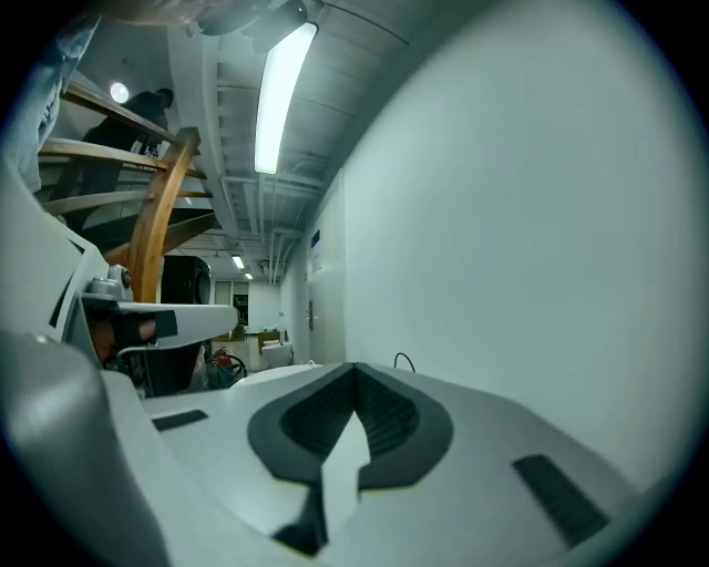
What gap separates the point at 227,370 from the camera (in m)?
1.171

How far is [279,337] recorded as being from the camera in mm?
2876

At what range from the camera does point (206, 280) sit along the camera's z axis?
1.283 meters

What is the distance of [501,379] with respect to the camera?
0.706 feet
